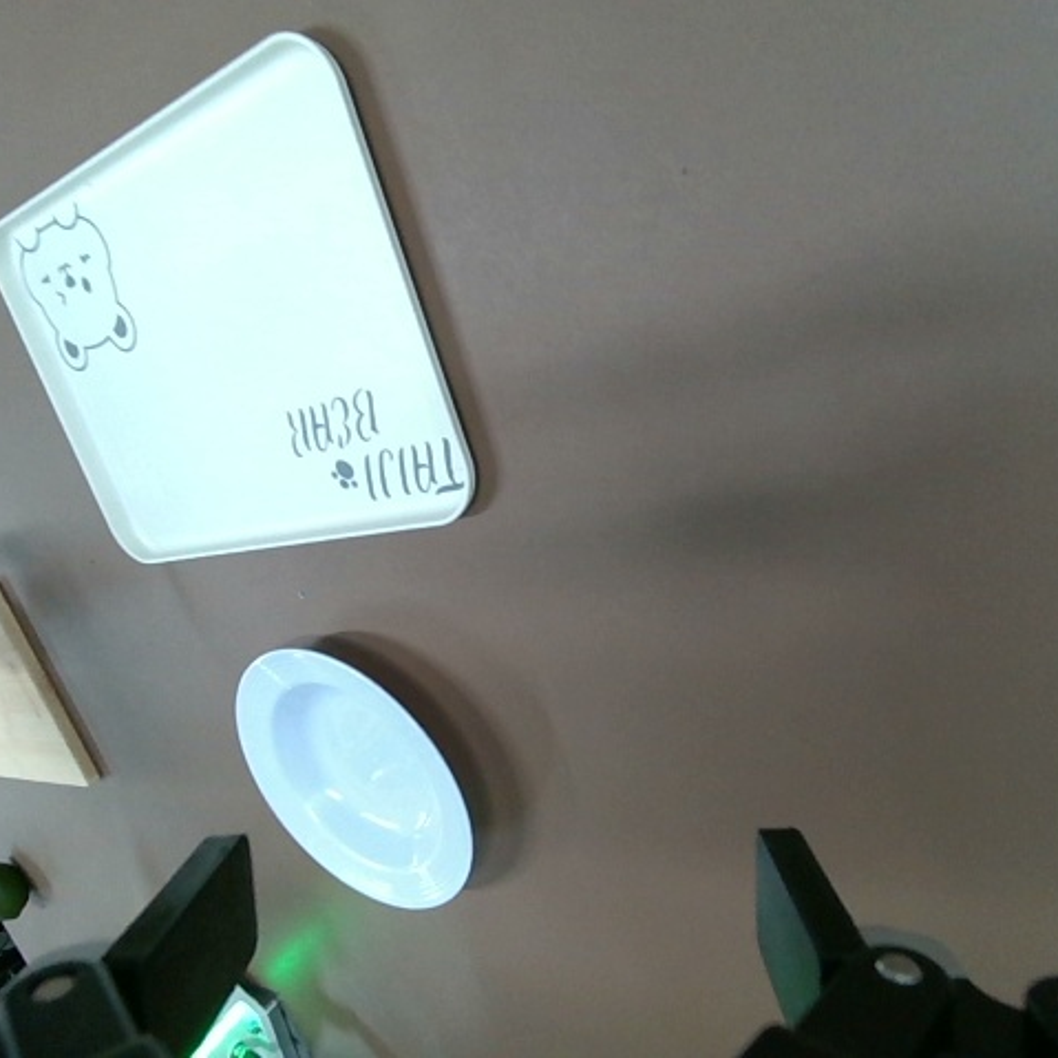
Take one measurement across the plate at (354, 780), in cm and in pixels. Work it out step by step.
True size ≈ 21.9 cm
Opposite edges: (246, 670), (463, 887)
Apparent size = sqrt((463 - 246)^2 + (887 - 670)^2) = 307 px
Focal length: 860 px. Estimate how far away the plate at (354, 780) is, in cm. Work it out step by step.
Distance = focal length * true size / apparent size = 860 * 21.9 / 307 = 61.3 cm
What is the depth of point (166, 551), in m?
0.666
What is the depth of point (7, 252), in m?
0.619
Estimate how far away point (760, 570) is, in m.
0.415
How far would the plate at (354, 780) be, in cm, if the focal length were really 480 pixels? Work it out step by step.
Distance = focal length * true size / apparent size = 480 * 21.9 / 307 = 34.2 cm
